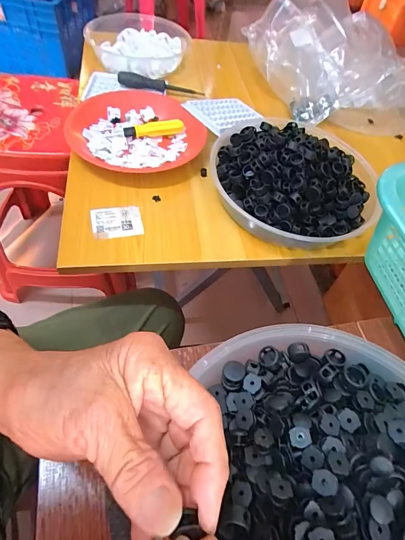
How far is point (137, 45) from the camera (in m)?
0.63
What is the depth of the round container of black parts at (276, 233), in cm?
46.2
